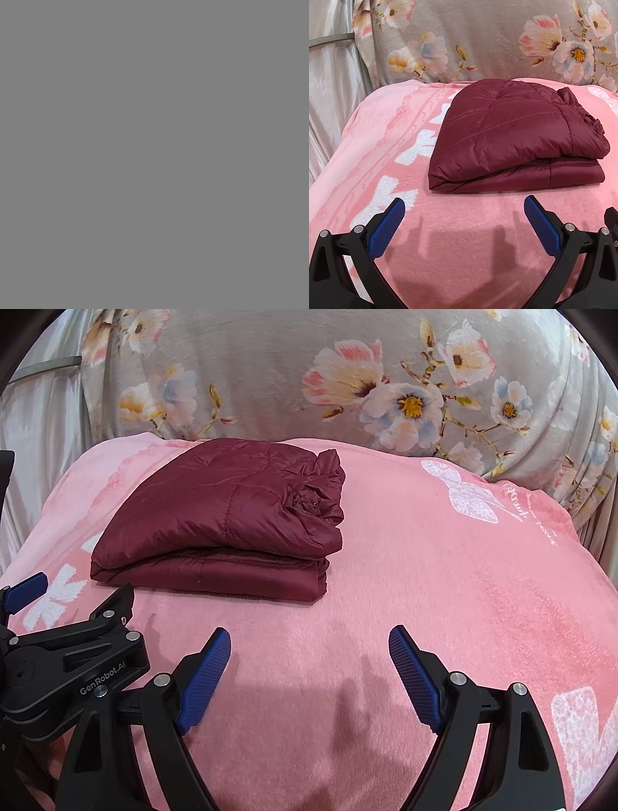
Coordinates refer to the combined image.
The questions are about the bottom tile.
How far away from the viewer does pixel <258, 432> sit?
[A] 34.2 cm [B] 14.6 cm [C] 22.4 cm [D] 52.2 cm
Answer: D
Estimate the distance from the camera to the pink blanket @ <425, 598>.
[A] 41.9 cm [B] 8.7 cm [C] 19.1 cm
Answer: C
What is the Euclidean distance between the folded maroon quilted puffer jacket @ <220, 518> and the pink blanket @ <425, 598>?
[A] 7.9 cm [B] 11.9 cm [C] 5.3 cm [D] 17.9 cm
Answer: D
